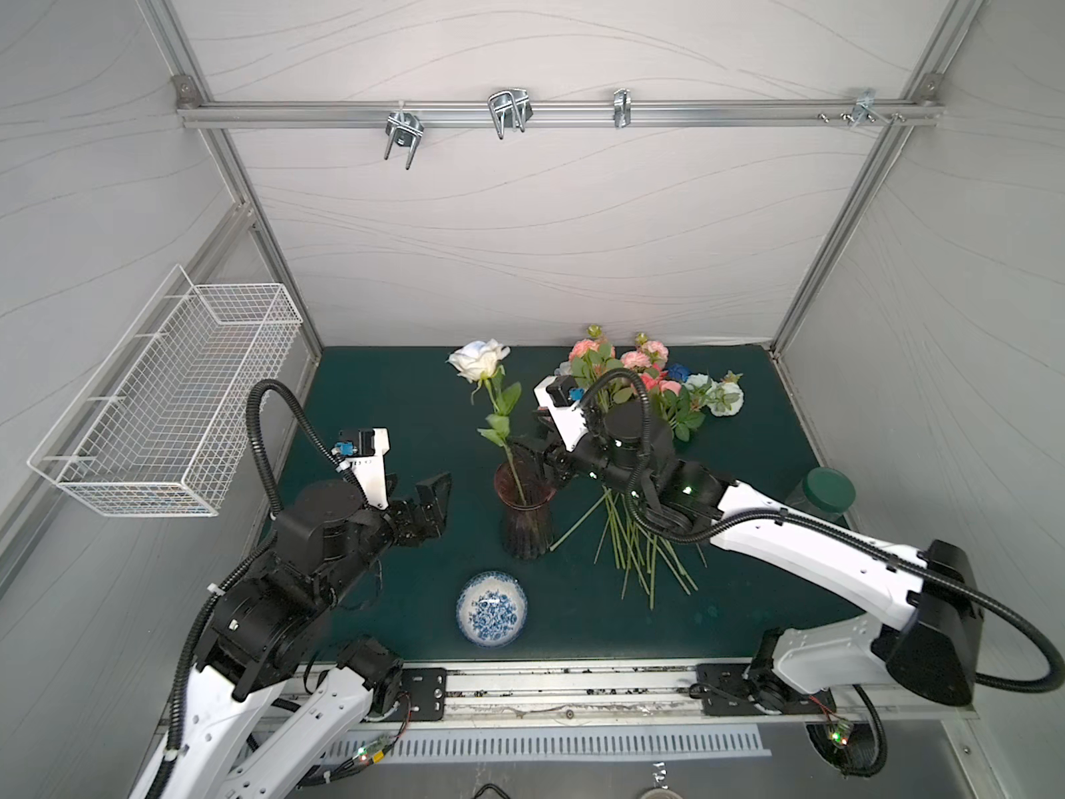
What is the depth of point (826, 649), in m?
0.57
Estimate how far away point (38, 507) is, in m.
0.53
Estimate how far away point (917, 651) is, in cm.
42.4
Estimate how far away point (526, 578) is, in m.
0.87
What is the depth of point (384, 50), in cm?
77.9
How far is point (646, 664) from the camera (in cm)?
78.7
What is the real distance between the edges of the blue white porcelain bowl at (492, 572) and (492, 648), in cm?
11.5
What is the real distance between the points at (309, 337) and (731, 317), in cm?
105.6
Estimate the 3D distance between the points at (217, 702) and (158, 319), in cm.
56.8
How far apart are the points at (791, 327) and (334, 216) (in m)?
1.09
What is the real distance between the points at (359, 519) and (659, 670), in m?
0.60
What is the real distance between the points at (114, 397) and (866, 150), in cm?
128.0
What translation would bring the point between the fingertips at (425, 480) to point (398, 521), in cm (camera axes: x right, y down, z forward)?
-1.0, 2.8, -9.8
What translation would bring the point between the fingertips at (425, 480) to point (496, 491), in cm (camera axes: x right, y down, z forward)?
8.9, 3.3, 9.2
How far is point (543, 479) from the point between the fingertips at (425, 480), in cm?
15.8
